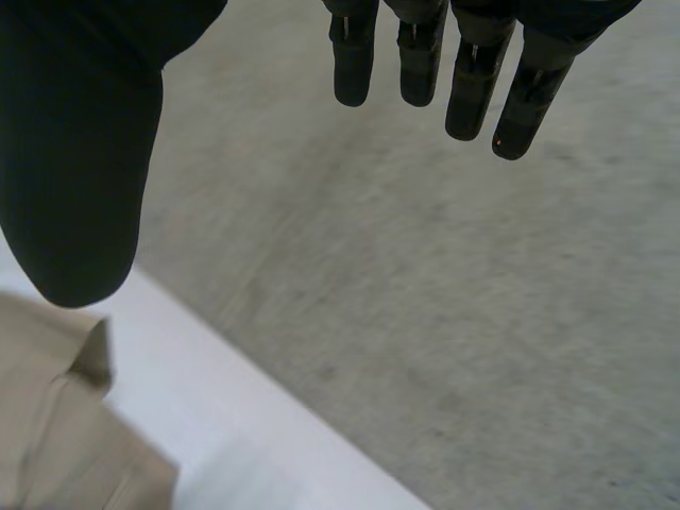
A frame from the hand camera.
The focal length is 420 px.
Which is at less depth: the point at (x=239, y=37) or the point at (x=644, y=204)?
Answer: point at (x=644, y=204)
quick check: the point at (x=643, y=364) or the point at (x=197, y=196) closer to cam?
Answer: point at (x=643, y=364)
what depth is the point at (x=226, y=361) at
I need it in inches. Number only.
Answer: 27.5
